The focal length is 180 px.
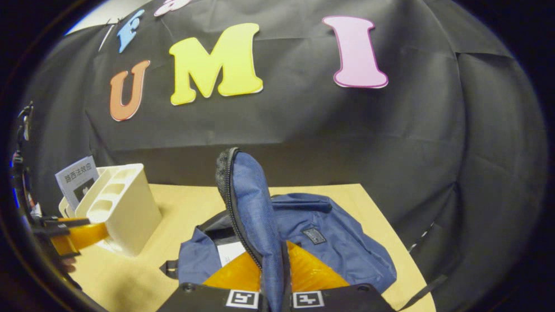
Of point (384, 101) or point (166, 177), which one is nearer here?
point (384, 101)

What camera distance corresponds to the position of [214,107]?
0.559 meters

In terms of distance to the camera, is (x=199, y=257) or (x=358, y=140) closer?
(x=199, y=257)

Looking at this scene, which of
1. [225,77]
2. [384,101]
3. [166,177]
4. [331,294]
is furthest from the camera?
[166,177]

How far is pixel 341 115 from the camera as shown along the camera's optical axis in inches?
19.50

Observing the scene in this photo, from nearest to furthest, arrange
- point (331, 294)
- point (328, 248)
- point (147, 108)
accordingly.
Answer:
point (331, 294) → point (328, 248) → point (147, 108)

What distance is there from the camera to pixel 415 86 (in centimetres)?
41.2

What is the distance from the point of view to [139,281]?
21.0 cm

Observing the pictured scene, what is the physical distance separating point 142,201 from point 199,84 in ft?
1.467

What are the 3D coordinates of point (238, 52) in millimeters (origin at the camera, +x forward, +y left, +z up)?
(489, 118, 378)

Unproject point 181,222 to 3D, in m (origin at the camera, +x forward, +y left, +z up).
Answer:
(0.435, 0.270, -0.202)

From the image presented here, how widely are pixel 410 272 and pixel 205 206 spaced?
1.940 ft

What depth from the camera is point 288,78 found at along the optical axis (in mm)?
488

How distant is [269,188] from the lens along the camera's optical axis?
0.633 m

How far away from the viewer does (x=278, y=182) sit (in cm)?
62.7

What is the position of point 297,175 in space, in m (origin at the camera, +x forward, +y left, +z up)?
(0.607, -0.069, -0.072)

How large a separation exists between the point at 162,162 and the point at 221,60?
49.9 cm

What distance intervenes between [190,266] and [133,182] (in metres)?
0.255

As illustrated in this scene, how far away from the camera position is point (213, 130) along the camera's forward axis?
0.581m

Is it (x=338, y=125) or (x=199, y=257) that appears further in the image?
(x=338, y=125)

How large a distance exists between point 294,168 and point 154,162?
58.4 centimetres

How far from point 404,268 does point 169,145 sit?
84.7 cm

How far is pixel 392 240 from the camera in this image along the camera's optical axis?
1.124 feet
